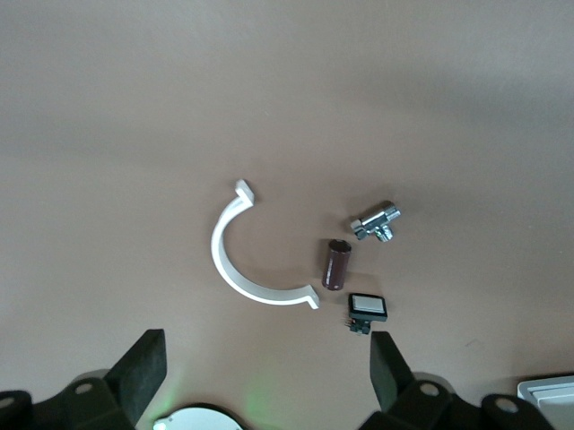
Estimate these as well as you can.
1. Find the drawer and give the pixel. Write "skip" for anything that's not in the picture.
skip
2. From where this photo was taken, how far away is the small white-capped switch in mm? Just the number. Write "skip" for anything that's not in the picture.
461
3. what is distance of pixel (152,391) to the camera
Use mm. Just the number.
134
